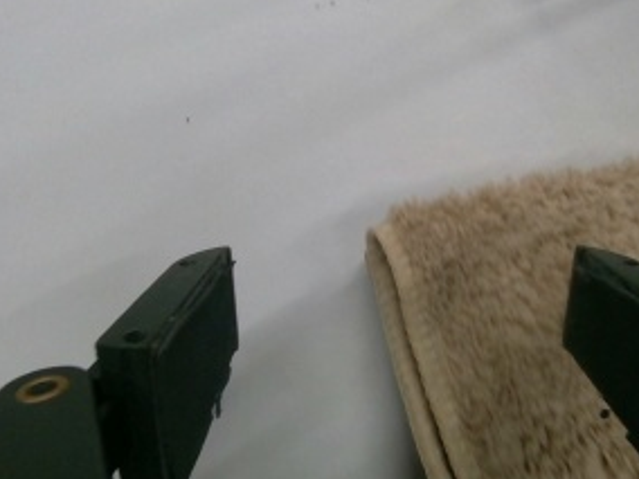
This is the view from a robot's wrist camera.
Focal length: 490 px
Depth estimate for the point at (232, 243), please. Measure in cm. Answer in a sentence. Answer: Looking through the camera, the point at (232, 243) is about 14.2 centimeters away.
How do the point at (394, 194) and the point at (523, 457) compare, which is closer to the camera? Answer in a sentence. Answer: In this photo, of the point at (394, 194) and the point at (523, 457), the one closer to the camera is the point at (523, 457).
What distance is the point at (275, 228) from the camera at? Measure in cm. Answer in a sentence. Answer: In camera coordinates, the point at (275, 228) has a depth of 14.5 centimeters.
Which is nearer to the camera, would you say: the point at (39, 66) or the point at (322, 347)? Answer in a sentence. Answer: In the depth comparison of the point at (39, 66) and the point at (322, 347), the closer one is the point at (322, 347).
